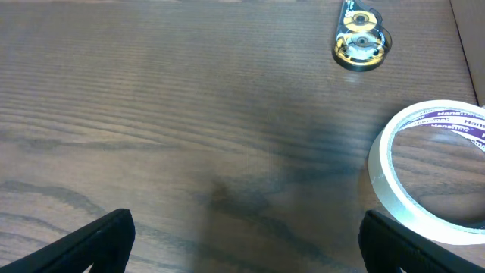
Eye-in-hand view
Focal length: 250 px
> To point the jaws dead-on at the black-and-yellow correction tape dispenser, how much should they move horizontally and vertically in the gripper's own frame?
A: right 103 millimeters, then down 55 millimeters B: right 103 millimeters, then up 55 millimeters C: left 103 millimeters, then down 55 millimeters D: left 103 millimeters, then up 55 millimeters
B
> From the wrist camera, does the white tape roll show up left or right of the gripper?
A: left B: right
B
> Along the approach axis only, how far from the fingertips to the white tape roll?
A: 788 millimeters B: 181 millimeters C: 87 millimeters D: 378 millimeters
C
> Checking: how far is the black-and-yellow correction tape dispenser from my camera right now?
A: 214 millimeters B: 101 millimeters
A
